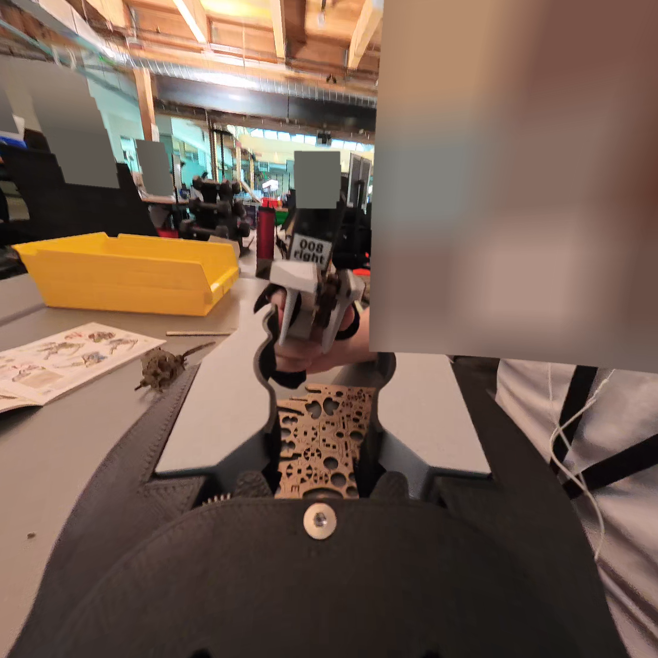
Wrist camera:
Prompt: Distance from camera to the small wooden gear assembly near column 326, row 295: does it exceed 300 mm? Yes or no?
Response: No

Prompt: Which is the closer of the two, the grey table near column 53, row 480 or point column 323, row 28?
Response: The grey table near column 53, row 480

Prompt: the camera and point column 249, row 367 more than 200 mm apart? Yes or no?
Response: No

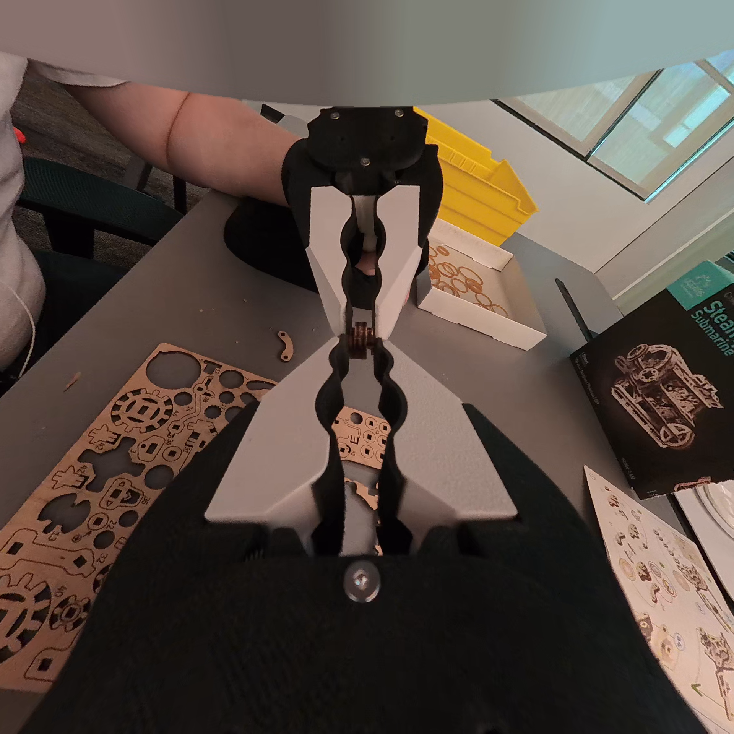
Prompt: Distance from camera to the white tray near column 480, row 317: does it exceed 770 mm? Yes or no?
Response: No

Prompt: Which is the closer of the two, point column 153, row 299 or point column 139, row 489?
Response: Point column 139, row 489

Prompt: the camera and point column 133, row 416 more than 100 mm apart? Yes or no?
Response: Yes

